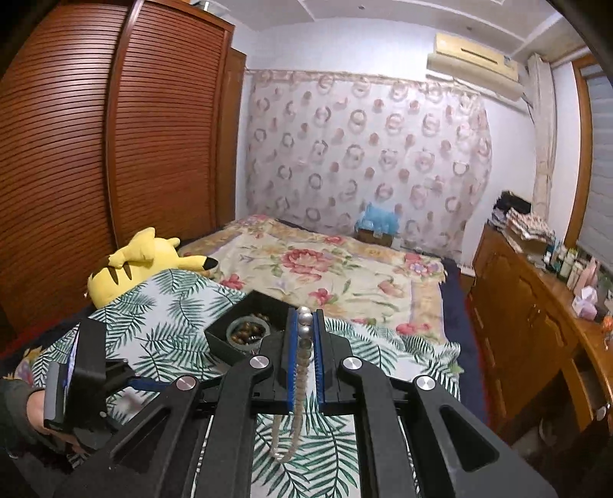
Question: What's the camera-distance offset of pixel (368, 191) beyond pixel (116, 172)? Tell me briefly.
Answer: My estimate is 128.0 centimeters.

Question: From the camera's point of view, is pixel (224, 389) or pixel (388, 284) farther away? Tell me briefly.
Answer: The farther one is pixel (388, 284).

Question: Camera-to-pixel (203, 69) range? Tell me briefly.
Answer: I'd say 91.6 centimeters.

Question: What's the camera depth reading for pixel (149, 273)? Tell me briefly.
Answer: Roughly 70.8 centimeters from the viewpoint.

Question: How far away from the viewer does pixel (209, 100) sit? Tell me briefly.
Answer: 107.6 centimeters.

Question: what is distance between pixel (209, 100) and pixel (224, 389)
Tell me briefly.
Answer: 150.0 centimeters or so.

